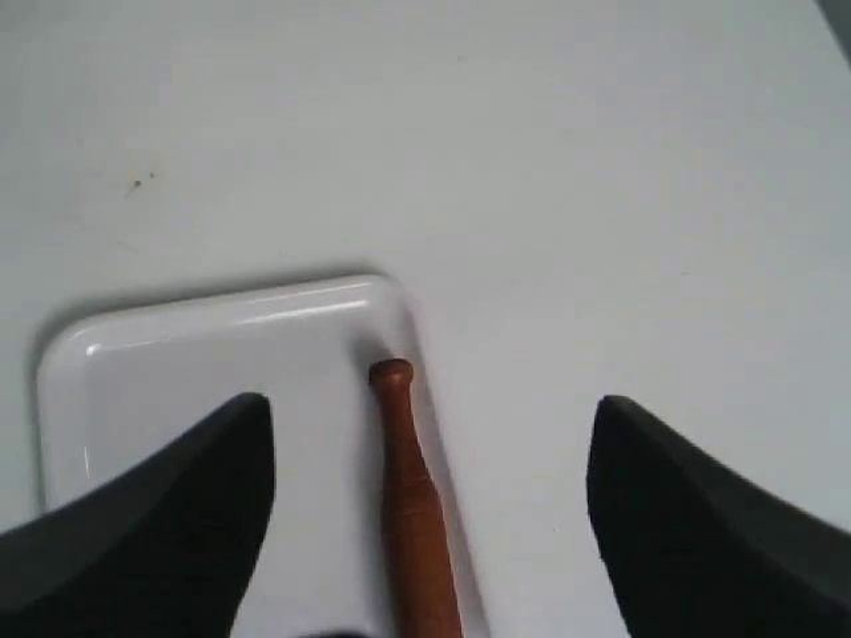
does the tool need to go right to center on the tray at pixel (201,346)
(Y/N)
N.

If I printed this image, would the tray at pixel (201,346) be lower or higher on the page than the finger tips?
In the image, the tray at pixel (201,346) appears higher than the finger tips.

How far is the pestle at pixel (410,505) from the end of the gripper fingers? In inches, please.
That's about 8.4in.

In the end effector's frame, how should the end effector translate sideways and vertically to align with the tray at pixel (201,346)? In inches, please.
It's 4.6in left and 3.0in down.

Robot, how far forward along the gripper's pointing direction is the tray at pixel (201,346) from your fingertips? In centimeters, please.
22.0cm in the pointing direction.

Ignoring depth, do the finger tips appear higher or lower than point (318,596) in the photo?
In the photo, the finger tips appear higher than point (318,596).

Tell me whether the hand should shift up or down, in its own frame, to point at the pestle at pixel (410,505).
Move down.

